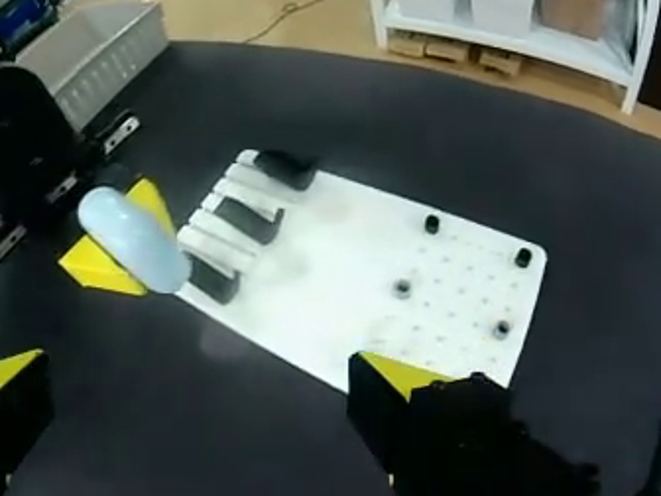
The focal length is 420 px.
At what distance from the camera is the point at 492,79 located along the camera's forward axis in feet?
4.94

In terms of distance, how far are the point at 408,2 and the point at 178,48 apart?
1.29m

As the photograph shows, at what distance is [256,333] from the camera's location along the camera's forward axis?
303 millimetres

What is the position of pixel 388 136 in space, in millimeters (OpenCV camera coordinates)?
(59, -105, 392)

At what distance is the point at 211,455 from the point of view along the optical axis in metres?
0.26

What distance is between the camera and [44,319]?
33.0 centimetres

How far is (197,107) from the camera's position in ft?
1.52

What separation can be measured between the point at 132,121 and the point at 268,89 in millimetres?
249

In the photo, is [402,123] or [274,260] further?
[402,123]

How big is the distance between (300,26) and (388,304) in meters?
1.97

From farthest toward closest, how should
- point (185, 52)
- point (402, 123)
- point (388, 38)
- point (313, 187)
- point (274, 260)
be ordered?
point (388, 38) → point (185, 52) → point (402, 123) → point (313, 187) → point (274, 260)

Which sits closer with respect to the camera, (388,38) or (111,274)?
(111,274)

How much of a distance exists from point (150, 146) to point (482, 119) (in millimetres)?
368

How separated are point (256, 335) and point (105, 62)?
1.449 ft

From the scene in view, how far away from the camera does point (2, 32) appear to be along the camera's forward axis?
2.28m

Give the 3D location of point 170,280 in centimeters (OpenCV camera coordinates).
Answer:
(-6.6, 1.4, 16.5)

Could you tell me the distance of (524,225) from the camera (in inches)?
12.66

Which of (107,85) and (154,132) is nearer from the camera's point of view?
(154,132)

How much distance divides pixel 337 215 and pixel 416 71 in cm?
21.7

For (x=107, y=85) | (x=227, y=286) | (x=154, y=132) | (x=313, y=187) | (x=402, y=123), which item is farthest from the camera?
(x=107, y=85)

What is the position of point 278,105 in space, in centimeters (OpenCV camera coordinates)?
(-5.4, -15.8, 44.1)

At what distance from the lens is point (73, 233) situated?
0.657ft

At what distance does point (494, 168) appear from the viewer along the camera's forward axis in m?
0.35
